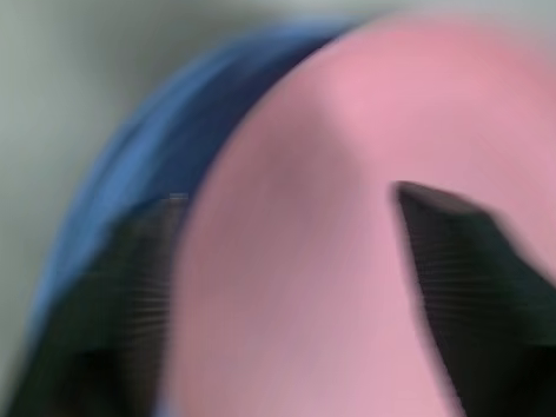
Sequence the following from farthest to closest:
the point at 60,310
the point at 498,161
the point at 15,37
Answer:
the point at 498,161
the point at 15,37
the point at 60,310

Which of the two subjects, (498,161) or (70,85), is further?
(498,161)

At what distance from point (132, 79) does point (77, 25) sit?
0.02 metres

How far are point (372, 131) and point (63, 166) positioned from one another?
9.5 cm

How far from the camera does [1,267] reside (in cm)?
11.7

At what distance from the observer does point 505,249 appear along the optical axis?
0.08 metres

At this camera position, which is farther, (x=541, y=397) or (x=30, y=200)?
(x=30, y=200)

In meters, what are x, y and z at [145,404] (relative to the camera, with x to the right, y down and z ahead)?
(-0.020, 0.029, 0.070)

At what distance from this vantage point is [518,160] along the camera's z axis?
0.628 ft

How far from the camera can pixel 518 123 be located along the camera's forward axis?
18.8 centimetres

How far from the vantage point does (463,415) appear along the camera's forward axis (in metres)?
0.08

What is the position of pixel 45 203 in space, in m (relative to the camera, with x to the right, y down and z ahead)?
(-0.063, -0.001, 0.122)

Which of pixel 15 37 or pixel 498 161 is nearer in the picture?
pixel 15 37

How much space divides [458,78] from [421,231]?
0.10m

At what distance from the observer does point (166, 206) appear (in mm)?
97

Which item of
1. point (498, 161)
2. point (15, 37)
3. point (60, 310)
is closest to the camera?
point (60, 310)

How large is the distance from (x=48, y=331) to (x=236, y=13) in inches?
5.09

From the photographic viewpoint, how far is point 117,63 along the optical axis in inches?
5.28

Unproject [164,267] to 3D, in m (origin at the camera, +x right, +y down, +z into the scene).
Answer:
(-0.021, 0.011, 0.088)

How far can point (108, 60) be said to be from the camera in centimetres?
13.3

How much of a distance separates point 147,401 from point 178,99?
7.8cm

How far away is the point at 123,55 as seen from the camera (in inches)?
5.32
